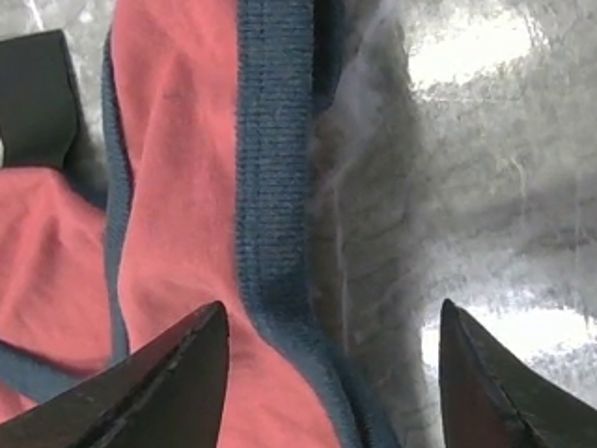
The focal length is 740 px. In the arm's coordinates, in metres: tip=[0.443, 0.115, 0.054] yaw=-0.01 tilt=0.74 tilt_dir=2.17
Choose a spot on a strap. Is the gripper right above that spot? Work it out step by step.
Strap: pixel (25, 71)
Where the gripper would land: (410, 266)
Offset right in the picture ≈ -0.127 m
Offset up in the picture ≈ 0.044 m
Picture right, in the arm's axes = (cos(yaw), sin(yaw)) = (cos(-0.01), sin(-0.01)) = (1.000, -0.010)
Picture up, in the arm's axes = (-sin(yaw), cos(yaw)) = (0.010, 1.000)
Move = offset right · picture right + offset up · picture up = -0.127 · (1.000, -0.010) + 0.044 · (0.010, 1.000) = (-0.127, 0.045) m
Goal = tip + move = (0.443, 0.115) + (-0.127, 0.045) = (0.316, 0.160) m
Distance to move = √((-0.127)² + 0.045²) = 0.135 m
Lined up (within 0.02 m)? 0.135 ≥ 0.02, so no
